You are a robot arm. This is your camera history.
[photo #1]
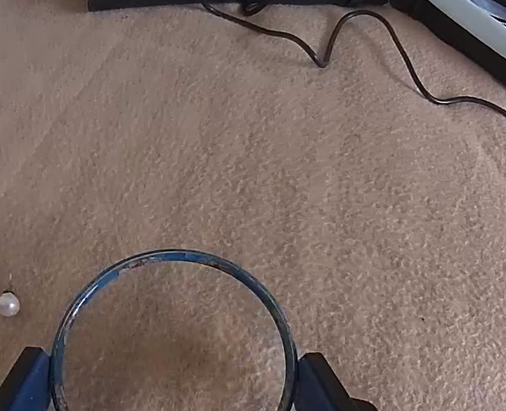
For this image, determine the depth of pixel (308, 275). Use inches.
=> 6.1
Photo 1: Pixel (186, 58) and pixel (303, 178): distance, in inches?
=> 3.8
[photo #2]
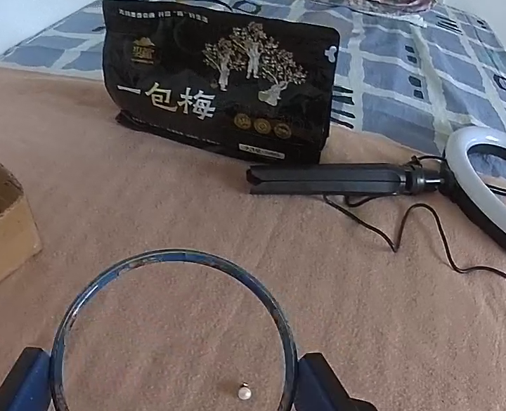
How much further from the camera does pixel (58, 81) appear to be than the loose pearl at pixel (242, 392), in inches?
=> 10.2
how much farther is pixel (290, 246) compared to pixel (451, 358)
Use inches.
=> 2.5
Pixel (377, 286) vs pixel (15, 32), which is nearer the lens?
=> pixel (377, 286)
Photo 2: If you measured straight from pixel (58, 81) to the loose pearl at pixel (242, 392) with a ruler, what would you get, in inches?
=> 18.4
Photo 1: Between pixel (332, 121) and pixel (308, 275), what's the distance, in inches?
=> 3.3
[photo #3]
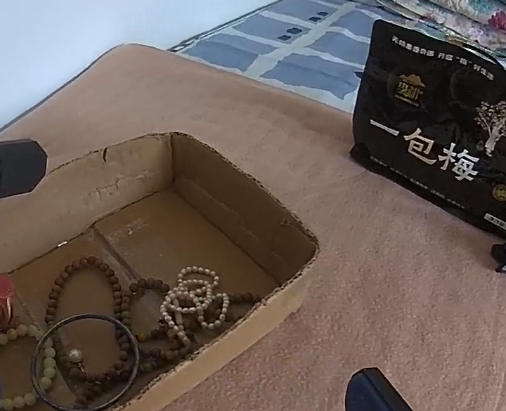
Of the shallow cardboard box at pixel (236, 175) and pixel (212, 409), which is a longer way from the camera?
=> shallow cardboard box at pixel (236, 175)
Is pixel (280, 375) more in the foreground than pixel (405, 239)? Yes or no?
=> yes
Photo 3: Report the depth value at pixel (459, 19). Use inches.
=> 34.5
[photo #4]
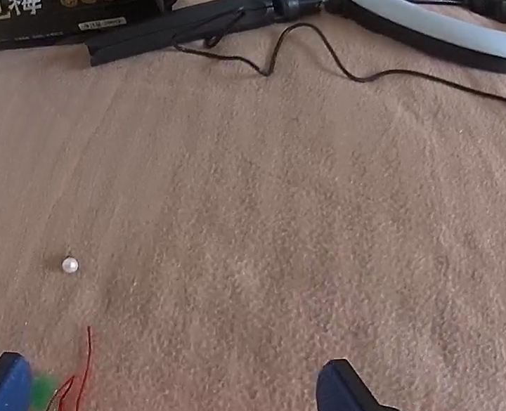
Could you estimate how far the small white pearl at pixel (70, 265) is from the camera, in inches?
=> 8.4
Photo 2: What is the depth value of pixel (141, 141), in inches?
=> 17.9
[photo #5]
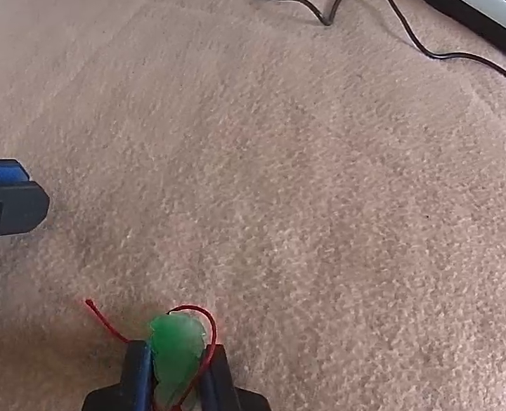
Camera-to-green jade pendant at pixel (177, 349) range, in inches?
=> 4.6
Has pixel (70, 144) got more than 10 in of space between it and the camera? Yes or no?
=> no
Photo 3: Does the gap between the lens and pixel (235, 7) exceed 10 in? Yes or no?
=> yes
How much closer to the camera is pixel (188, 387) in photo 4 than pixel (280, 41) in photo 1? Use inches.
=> 2.6
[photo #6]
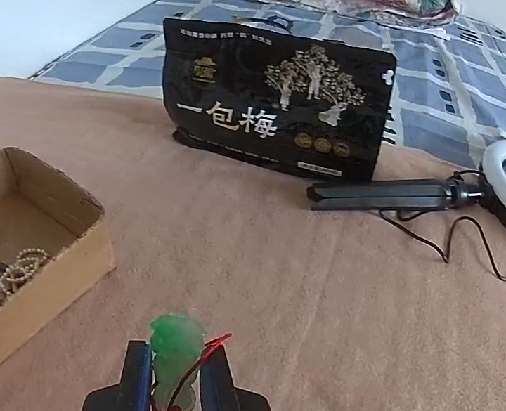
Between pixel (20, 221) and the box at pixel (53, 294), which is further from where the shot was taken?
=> pixel (20, 221)
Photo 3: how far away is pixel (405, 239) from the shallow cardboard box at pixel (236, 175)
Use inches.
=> 6.5
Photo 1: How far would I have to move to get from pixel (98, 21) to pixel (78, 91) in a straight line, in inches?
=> 2.8
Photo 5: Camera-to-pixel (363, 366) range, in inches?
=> 5.0
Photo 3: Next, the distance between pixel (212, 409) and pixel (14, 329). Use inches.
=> 5.6
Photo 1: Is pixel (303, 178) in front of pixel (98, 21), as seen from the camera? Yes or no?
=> yes
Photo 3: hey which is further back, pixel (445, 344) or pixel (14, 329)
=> pixel (445, 344)
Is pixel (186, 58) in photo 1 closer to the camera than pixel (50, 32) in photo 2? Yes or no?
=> yes
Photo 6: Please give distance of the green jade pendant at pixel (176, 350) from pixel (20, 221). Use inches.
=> 13.0
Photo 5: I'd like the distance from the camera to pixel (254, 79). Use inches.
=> 8.2
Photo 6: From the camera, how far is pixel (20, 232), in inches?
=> 14.3
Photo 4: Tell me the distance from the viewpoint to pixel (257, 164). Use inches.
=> 10.2
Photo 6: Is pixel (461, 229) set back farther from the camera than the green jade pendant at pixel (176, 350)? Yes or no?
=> yes
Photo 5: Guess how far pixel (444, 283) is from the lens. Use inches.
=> 5.8
